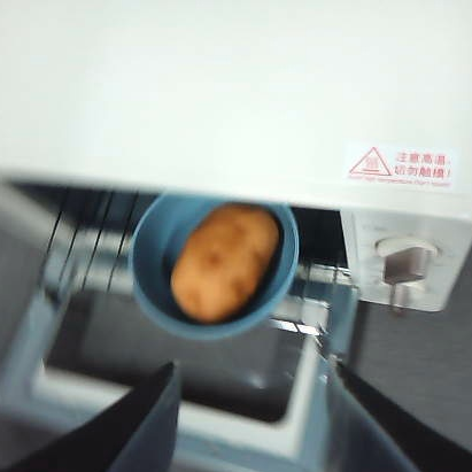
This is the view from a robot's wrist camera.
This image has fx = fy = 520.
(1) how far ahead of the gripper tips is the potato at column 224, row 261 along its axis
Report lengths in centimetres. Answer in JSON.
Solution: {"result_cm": 20.9}
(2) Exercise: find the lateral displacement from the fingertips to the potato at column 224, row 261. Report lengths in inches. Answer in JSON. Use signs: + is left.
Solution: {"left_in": 0.9}
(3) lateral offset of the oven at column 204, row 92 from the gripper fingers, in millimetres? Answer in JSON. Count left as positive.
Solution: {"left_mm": 32}
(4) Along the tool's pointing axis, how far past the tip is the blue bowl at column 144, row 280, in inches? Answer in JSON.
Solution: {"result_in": 8.8}
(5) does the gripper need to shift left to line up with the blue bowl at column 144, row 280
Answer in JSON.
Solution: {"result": true}
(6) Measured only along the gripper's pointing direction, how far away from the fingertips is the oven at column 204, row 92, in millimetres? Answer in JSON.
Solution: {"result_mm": 210}
